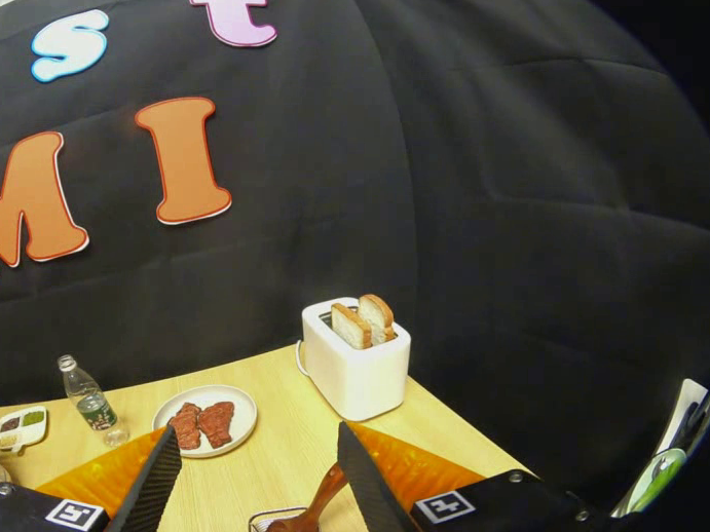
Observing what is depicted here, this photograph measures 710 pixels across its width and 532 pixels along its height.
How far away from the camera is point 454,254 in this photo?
0.804 metres

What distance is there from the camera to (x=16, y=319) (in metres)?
0.418

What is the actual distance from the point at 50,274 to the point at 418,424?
790 mm

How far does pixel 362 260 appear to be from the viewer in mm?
851

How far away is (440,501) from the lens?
0.070 m

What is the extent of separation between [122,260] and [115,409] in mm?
381

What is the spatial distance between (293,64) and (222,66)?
0.168 m

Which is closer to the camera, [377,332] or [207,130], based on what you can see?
[377,332]

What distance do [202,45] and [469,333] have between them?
1005 millimetres

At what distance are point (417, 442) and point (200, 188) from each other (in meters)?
0.666

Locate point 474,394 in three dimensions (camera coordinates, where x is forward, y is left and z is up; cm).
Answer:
(81.8, -36.4, -38.8)

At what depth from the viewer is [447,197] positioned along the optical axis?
777mm

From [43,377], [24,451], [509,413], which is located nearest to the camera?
[24,451]

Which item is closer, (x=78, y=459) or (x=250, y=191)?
(x=78, y=459)

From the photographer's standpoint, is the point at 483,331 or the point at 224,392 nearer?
the point at 224,392

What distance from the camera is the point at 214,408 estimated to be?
50.9 cm

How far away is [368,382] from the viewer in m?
0.452

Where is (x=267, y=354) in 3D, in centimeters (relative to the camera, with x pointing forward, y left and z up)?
(71.5, 19.6, -23.6)

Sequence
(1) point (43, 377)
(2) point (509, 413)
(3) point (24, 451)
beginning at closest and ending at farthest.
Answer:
(3) point (24, 451) < (1) point (43, 377) < (2) point (509, 413)

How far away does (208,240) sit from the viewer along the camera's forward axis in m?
0.640

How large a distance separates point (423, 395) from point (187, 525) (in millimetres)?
447

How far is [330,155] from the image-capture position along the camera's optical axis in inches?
28.88

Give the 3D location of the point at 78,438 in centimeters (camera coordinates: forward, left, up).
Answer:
(37.8, 50.8, -39.3)
